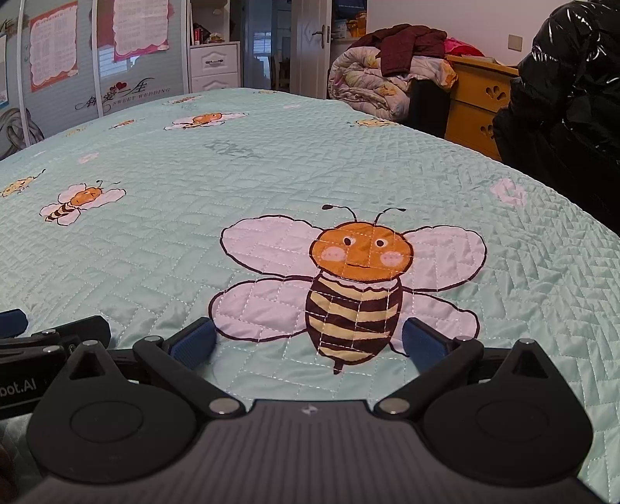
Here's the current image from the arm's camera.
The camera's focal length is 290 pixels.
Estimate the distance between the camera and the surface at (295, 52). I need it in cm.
246.0 centimeters
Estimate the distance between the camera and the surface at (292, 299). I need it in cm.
15.1 centimeters
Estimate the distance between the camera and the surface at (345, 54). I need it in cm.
118.1 centimeters
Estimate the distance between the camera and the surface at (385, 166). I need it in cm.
31.0 centimeters
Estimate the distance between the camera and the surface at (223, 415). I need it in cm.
5.5 centimeters
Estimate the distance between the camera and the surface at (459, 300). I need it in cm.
14.9 centimeters
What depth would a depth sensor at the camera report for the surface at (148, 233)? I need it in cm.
20.3 centimeters
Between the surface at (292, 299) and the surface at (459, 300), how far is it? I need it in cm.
9.4 centimeters
